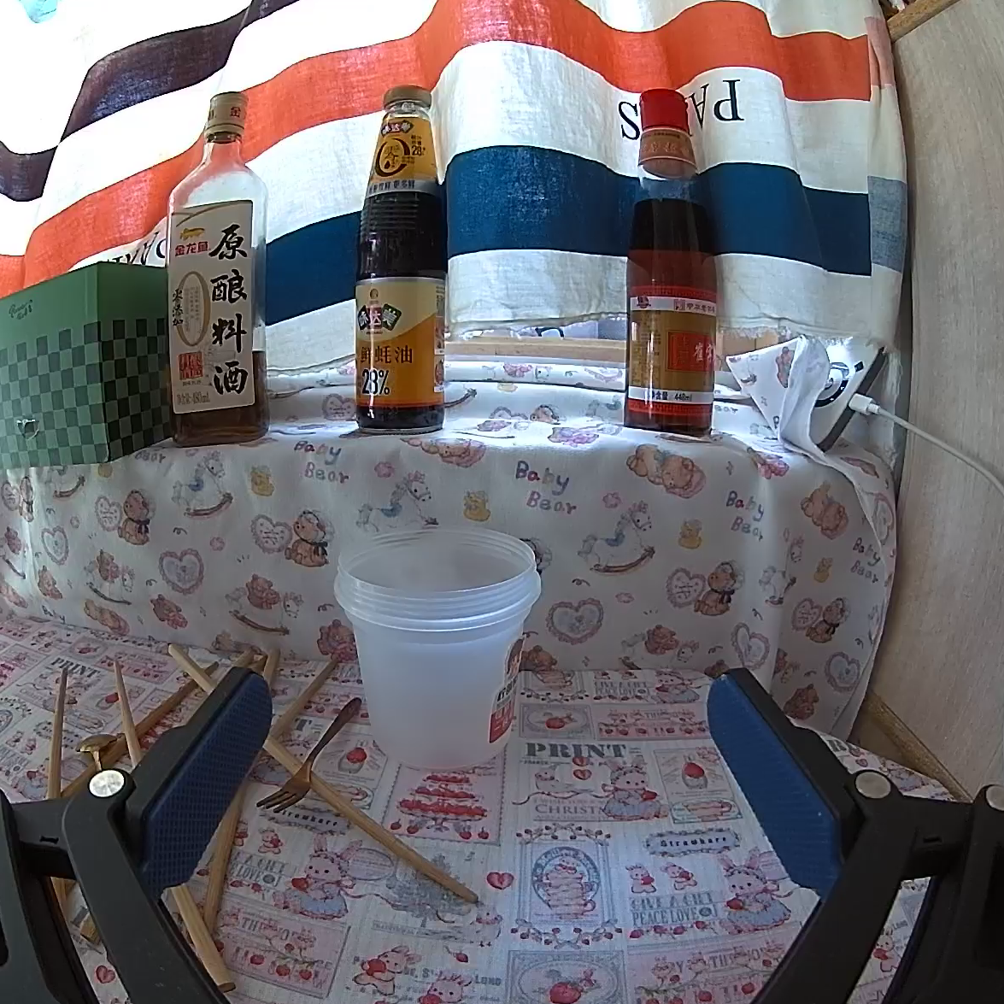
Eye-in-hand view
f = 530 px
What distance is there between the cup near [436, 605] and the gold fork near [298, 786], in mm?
116 mm.
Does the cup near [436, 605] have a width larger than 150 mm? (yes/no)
No.
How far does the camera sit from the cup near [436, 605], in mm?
210 mm.
